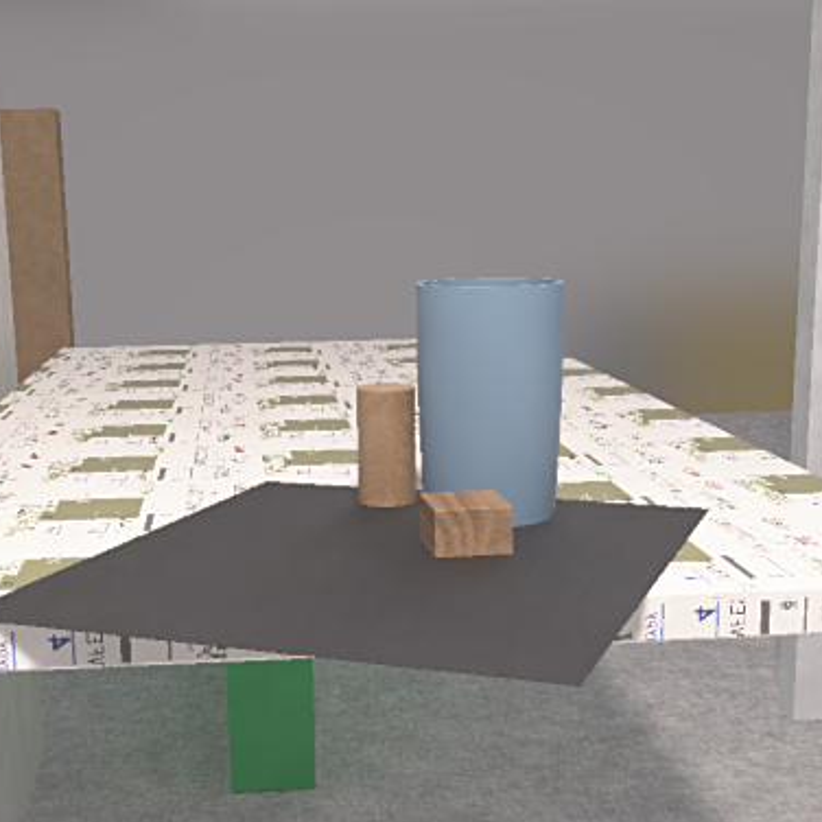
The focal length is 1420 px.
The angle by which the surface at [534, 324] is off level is 90 deg.
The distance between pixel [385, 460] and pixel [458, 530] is 15.3 cm.
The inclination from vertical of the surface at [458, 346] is 0 deg.
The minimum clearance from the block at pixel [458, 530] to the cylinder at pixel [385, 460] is 9.8 cm.
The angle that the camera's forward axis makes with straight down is 82 deg.
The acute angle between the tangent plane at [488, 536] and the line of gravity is 0 deg.
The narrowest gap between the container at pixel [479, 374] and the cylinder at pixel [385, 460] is 1.2 cm.
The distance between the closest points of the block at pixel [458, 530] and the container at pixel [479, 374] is 2.1 cm.
